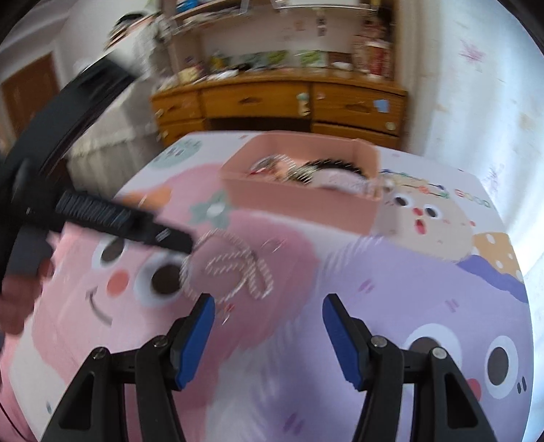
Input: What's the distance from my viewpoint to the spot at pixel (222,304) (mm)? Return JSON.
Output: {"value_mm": 176}
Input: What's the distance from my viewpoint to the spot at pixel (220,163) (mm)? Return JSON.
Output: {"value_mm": 354}
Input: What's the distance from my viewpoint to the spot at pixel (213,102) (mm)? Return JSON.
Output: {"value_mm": 854}
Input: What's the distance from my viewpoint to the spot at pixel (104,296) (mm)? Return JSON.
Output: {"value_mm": 185}
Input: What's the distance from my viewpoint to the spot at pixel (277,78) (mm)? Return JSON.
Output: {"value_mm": 698}
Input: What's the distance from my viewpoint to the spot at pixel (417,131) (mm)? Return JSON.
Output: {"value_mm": 500}
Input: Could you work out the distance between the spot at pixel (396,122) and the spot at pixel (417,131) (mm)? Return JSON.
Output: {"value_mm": 175}
